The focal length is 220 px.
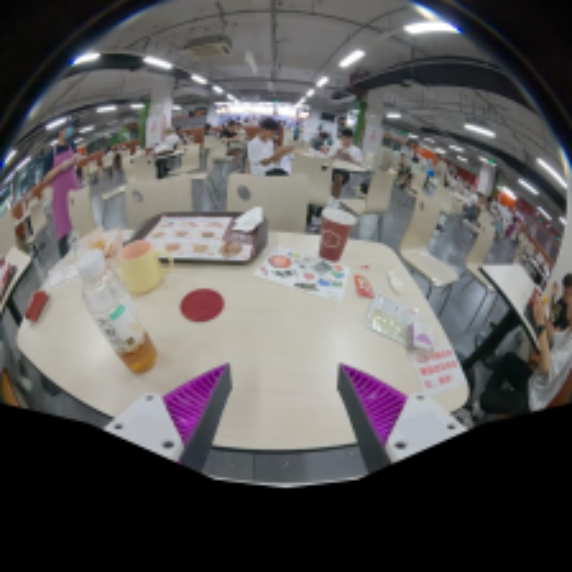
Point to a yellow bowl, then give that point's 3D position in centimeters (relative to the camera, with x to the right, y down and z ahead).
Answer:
(139, 264), at (-29.8, -4.2, 37.9)

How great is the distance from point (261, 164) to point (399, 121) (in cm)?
650.4

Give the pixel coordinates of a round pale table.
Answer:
(269, 346)

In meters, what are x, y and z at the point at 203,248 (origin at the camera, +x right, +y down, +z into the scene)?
(-0.223, -0.097, 0.565)

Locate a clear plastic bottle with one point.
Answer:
(116,320)

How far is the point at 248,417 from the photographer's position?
0.890ft

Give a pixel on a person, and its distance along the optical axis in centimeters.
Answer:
(266,154), 232.9 centimeters

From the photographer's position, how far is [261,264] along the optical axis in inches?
21.81

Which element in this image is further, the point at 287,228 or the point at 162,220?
the point at 287,228

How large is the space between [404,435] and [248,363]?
0.303 meters

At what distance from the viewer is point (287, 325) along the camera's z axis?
413mm

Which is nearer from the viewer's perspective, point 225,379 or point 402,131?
point 225,379

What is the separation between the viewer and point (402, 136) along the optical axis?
18.160 feet

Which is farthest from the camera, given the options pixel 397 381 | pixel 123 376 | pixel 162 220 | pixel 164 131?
pixel 164 131

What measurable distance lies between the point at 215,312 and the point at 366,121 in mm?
6863

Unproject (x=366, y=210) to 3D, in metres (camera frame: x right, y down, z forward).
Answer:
(0.722, -0.672, 1.846)

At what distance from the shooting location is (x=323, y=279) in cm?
53.5

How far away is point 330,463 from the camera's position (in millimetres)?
778

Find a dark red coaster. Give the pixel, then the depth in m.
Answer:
(203, 305), 0.424 m

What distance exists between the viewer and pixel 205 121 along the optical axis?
558.9 cm

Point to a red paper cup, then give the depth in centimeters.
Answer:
[335,241], 55.7 centimeters

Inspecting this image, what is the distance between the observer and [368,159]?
4.791 m

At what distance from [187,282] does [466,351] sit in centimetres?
201.0
